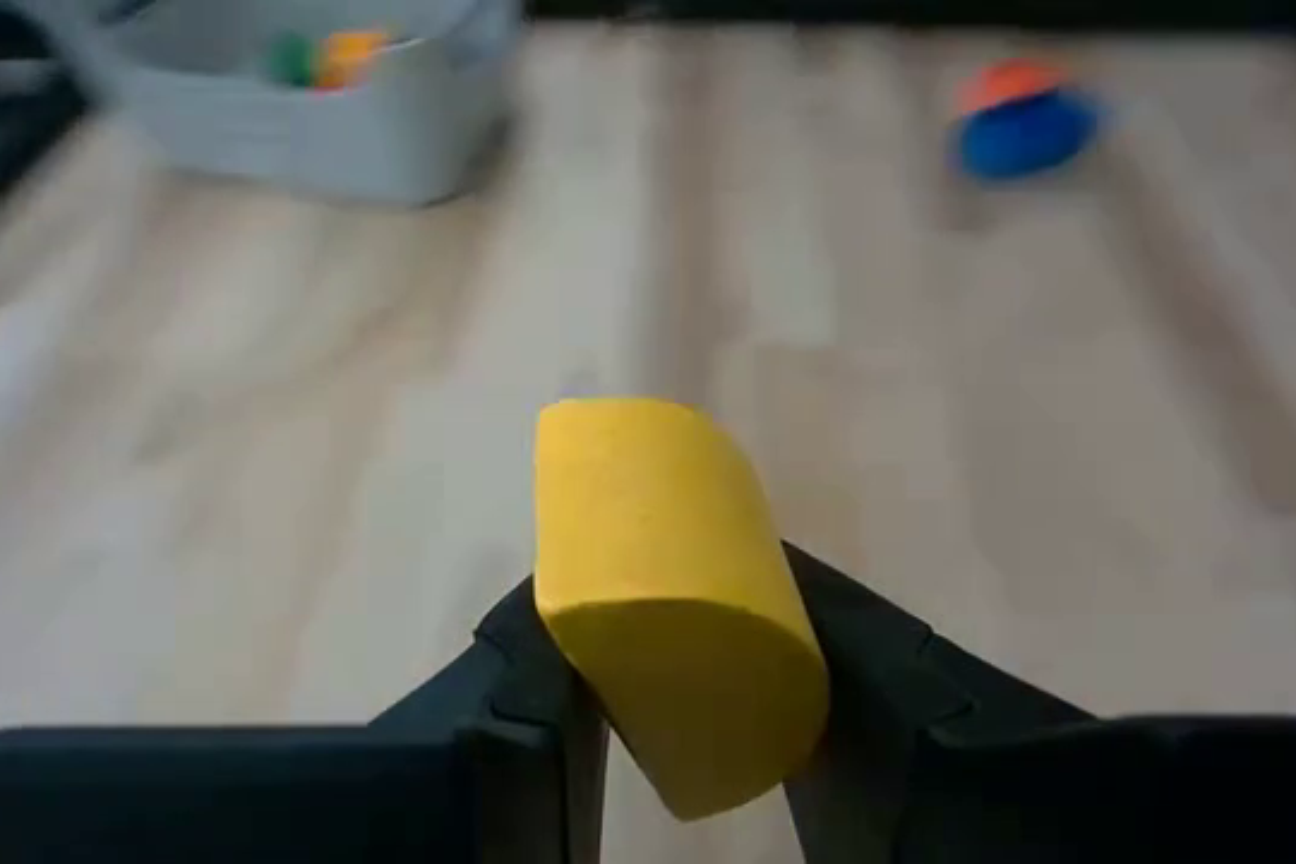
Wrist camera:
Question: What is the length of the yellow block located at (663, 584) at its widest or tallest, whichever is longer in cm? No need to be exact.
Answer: 5 centimetres

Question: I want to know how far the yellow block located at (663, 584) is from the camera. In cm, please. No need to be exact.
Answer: 7 centimetres

